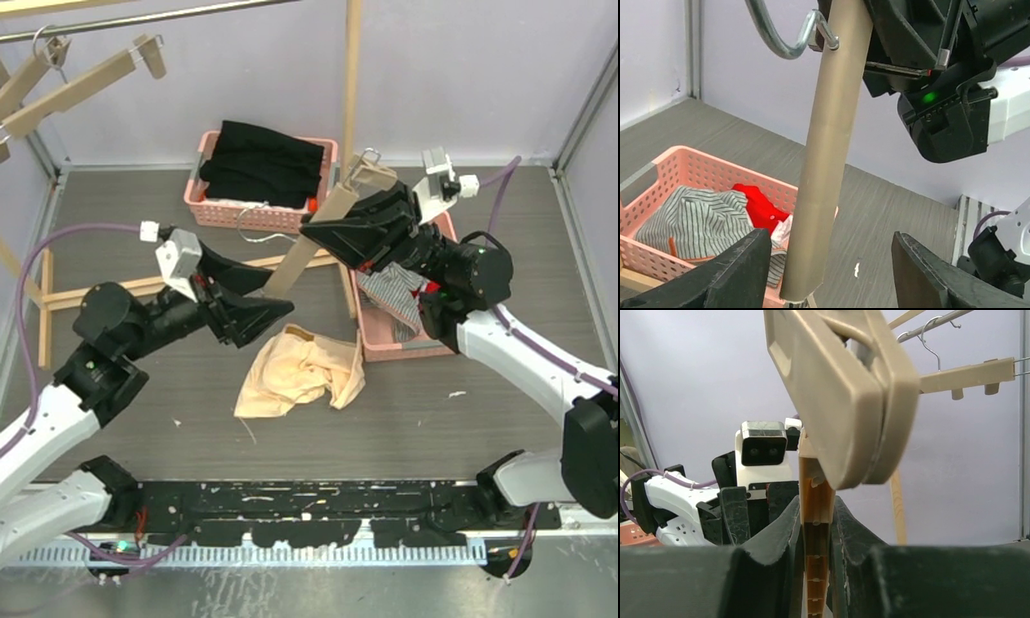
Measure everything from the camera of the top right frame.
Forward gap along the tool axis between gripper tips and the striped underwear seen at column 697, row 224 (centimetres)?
approx. 17.0 cm
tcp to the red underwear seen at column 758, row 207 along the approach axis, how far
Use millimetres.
approx. 265 mm
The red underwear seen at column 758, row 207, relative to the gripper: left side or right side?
left
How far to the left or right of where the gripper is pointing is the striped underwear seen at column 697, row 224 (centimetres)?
16.6 cm left
